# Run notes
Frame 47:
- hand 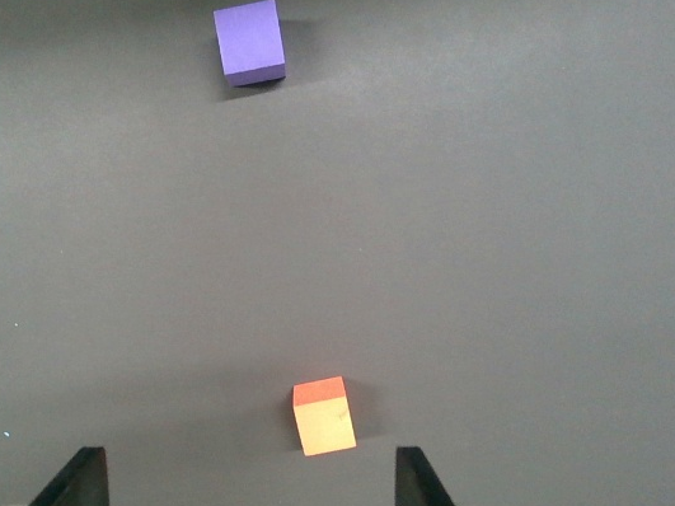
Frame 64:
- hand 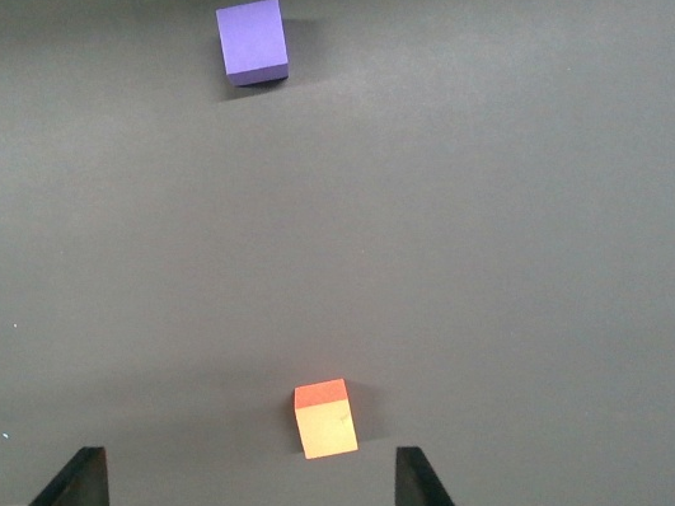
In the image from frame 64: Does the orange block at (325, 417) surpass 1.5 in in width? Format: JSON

{"answer": true}

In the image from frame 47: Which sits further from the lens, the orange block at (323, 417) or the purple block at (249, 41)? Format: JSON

{"answer": "orange block"}

